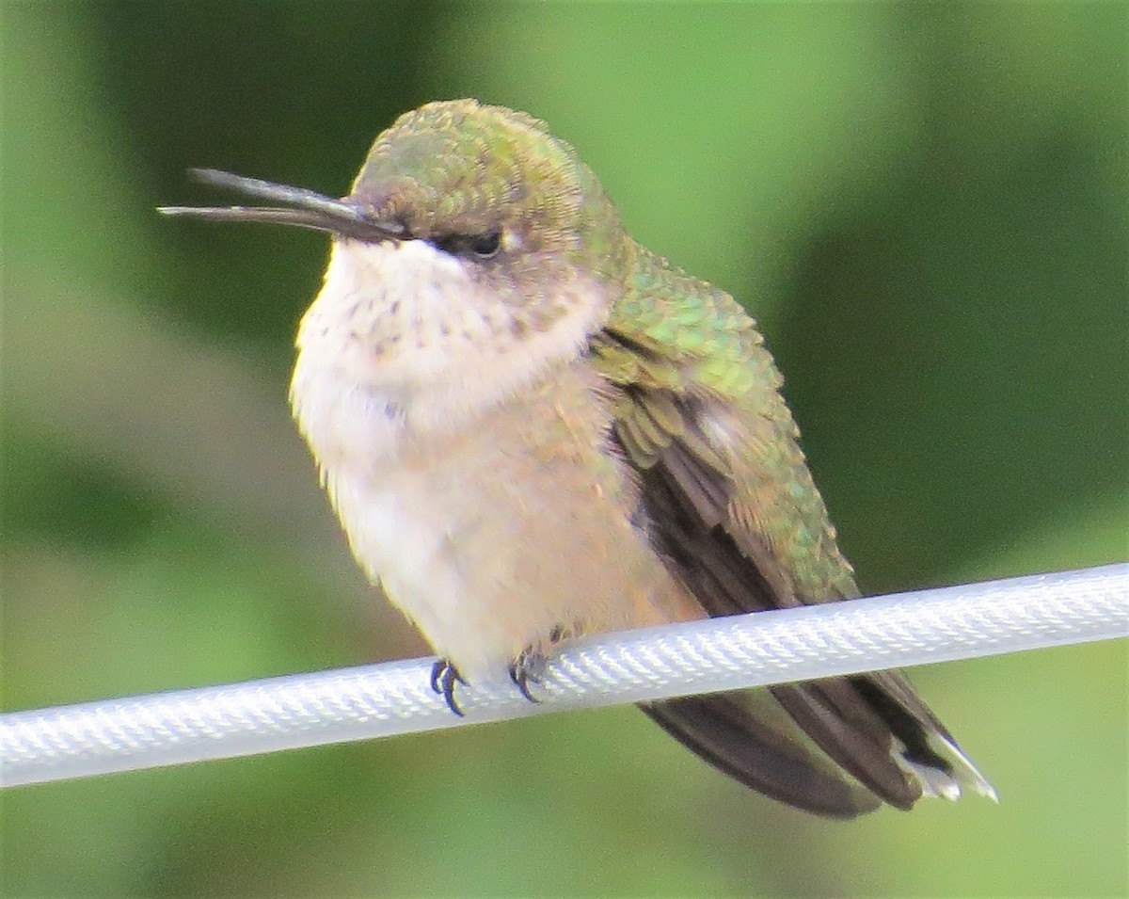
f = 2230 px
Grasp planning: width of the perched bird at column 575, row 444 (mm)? about 33 millimeters
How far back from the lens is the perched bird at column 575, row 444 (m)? about 0.157 meters
